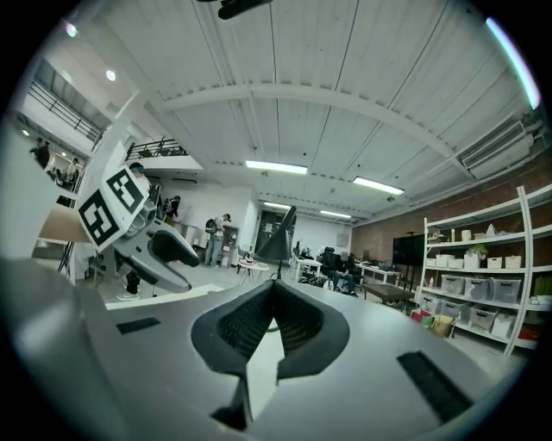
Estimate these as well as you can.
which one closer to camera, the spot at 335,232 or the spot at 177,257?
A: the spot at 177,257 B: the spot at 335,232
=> A
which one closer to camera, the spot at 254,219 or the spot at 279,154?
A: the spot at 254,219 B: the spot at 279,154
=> B
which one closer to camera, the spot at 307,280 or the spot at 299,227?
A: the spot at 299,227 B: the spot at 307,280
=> B
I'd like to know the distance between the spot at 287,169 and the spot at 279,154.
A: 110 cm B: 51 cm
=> B
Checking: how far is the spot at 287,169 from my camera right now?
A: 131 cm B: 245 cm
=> B
